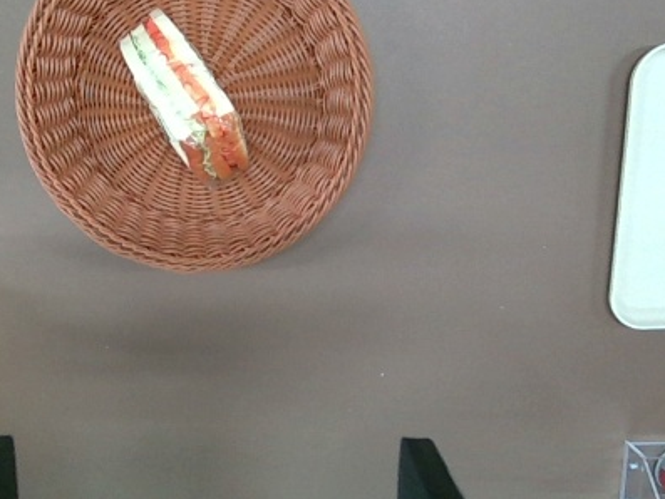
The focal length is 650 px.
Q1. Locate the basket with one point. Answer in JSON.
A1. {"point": [290, 47]}

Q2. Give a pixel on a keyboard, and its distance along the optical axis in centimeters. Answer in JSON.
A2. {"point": null, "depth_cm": null}

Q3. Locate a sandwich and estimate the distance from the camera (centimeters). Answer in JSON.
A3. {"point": [186, 94], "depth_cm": 47}

